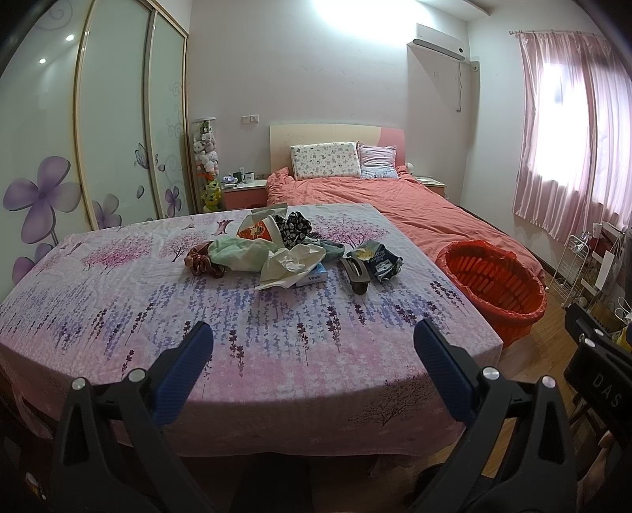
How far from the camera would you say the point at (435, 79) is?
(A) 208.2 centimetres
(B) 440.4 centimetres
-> (A)
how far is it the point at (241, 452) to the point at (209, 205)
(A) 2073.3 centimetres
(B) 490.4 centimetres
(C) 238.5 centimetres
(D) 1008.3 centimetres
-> (C)
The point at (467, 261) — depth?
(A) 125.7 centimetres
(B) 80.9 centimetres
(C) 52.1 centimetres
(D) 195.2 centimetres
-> (C)
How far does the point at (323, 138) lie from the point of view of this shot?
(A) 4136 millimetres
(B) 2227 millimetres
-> (B)
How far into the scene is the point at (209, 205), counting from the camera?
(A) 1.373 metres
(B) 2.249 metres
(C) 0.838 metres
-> (B)
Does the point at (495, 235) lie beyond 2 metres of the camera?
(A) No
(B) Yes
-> (A)
